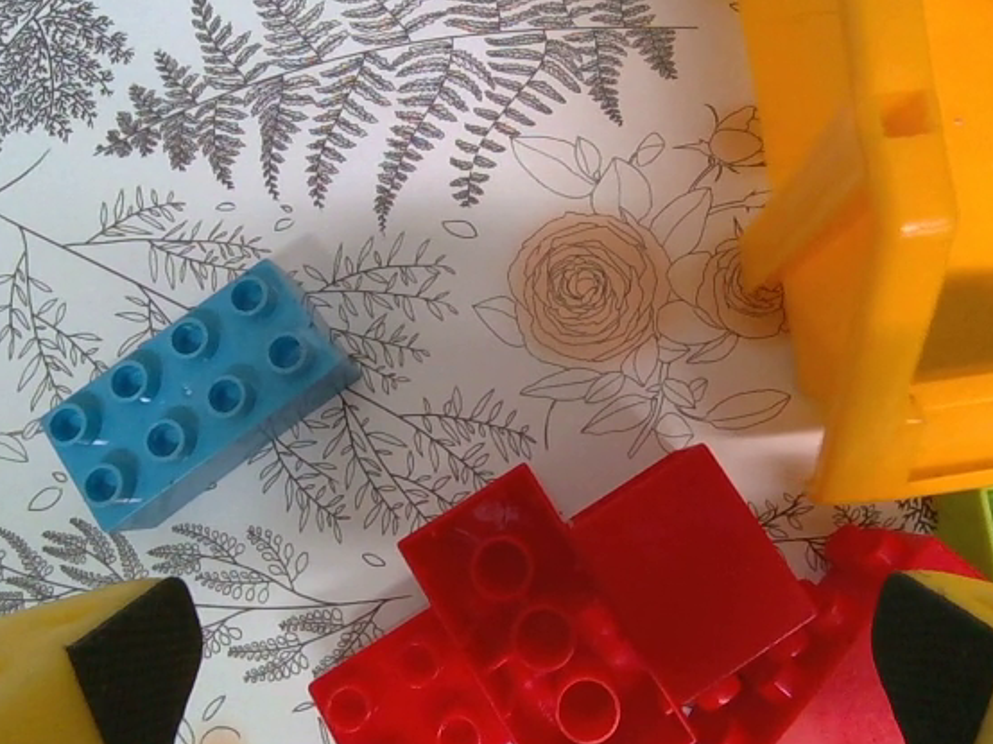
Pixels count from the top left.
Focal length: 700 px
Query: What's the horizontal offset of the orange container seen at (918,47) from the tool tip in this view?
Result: right 0.056 m
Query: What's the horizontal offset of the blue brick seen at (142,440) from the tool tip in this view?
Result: left 0.086 m
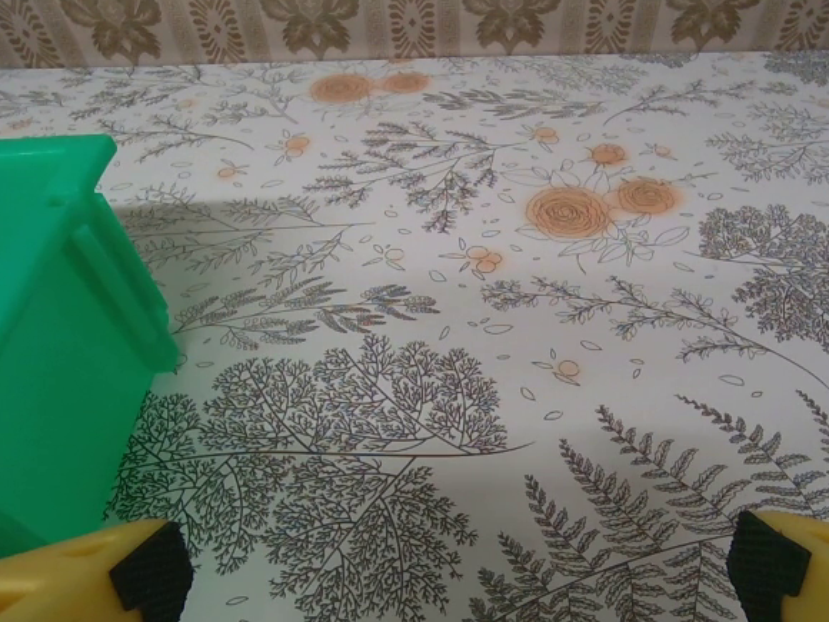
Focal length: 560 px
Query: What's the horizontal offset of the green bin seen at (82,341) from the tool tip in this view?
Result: left 0.109 m
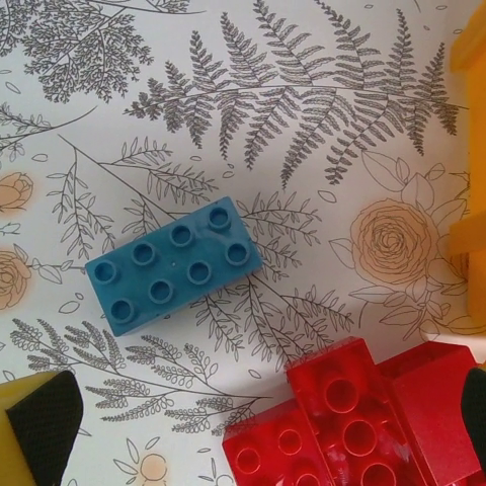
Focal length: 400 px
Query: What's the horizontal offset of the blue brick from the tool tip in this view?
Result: left 0.041 m
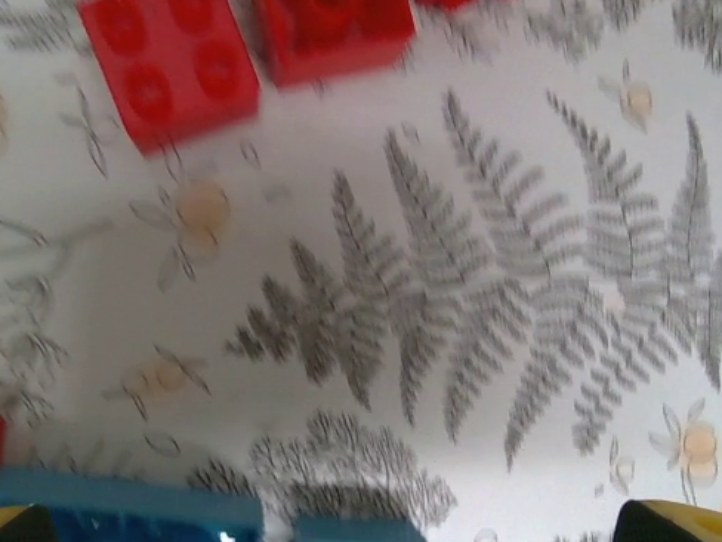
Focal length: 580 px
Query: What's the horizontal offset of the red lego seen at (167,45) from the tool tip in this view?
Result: left 0.036 m
